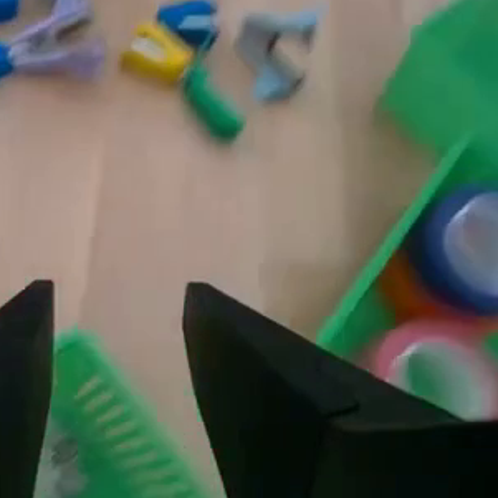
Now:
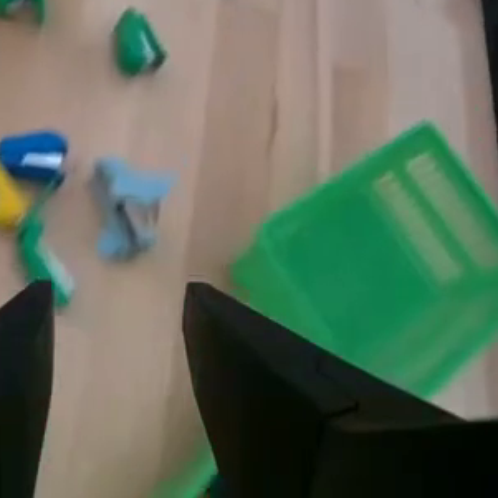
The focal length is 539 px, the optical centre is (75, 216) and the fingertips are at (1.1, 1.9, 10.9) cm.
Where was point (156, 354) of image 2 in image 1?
[325, 183]
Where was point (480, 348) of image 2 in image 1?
out of view
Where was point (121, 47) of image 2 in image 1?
out of view
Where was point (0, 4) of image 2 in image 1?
out of view
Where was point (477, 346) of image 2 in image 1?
out of view
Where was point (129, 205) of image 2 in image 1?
[283, 39]
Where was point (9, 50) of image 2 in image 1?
out of view
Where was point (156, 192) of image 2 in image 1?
[310, 21]
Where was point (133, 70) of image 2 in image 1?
out of view
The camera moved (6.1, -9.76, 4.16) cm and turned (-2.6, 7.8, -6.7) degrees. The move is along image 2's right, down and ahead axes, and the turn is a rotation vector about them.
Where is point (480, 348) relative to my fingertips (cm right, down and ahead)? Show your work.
Same point in image 1: out of view, so can't triangulate
Depth ~ 27.8 cm
Right of the camera ~ 21.2 cm
Down from the camera ~ 6.9 cm
Offset = (right, down, depth) - fingertips = (21.2, 6.9, 27.8) - (1.1, 1.9, 10.9) = (20.1, 5.0, 16.9) cm
Would closing now pinch that exact spot? no
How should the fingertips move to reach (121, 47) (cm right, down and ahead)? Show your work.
Same point in image 1: out of view, so can't triangulate
Depth ~ 33.4 cm
Right of the camera = (x - centre x) * depth / focal length = (121 - 75) * 33.4 / 539 = 2.9 cm
Down from the camera = (y - centre y) * depth / focal length = (47 - 216) * 33.4 / 539 = -10.5 cm
Offset = (right, down, depth) - fingertips = (2.9, -10.5, 33.4) - (1.1, 1.9, 10.9) = (1.8, -12.4, 22.5) cm
Would closing now pinch that exact spot? no
